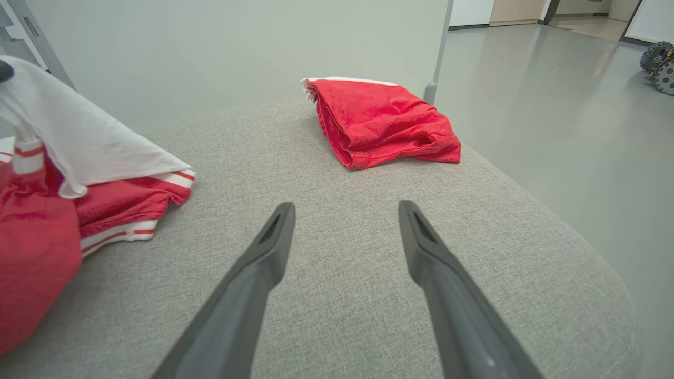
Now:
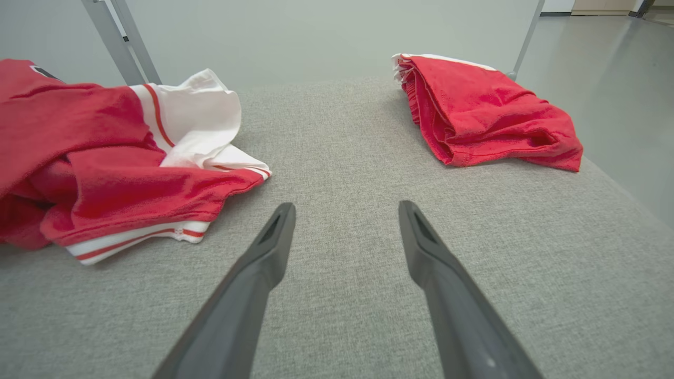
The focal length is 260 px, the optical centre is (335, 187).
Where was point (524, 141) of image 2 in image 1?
[412, 143]
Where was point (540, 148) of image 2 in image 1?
[422, 147]
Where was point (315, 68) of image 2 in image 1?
[251, 91]
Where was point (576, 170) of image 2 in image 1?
[457, 162]
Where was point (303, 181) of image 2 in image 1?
[223, 196]
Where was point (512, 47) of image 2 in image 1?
[428, 61]
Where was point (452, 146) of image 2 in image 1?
[351, 153]
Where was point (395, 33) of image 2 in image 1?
[323, 56]
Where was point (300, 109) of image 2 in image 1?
[226, 132]
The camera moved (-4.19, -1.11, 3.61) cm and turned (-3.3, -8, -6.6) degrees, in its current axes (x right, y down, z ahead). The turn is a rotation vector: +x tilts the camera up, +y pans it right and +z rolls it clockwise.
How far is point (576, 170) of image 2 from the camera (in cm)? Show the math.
Match in image 1: (457, 162)
Lens distortion: too large to triangulate
Estimated depth ≈ 23.1 cm
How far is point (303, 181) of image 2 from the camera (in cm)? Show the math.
Match in image 1: (223, 196)
Lens distortion: small
Without the rotation = (223, 196) rotated by (3.3, 8, 6.6) degrees = (264, 171)
Disparity in x = 264 − 303 = -39 px
Pixels from centre = 264 − 335 = -71 px
Depth = (focal length × move right − pixels from centre × move ahead) ÷ disparity = (260 × (-4.19) − (-71) × 3.61) ÷ (-39) = (-1089.4 − (-256.31)) ÷ (-39) = -833.09 ÷ (-39) = 21.4 cm
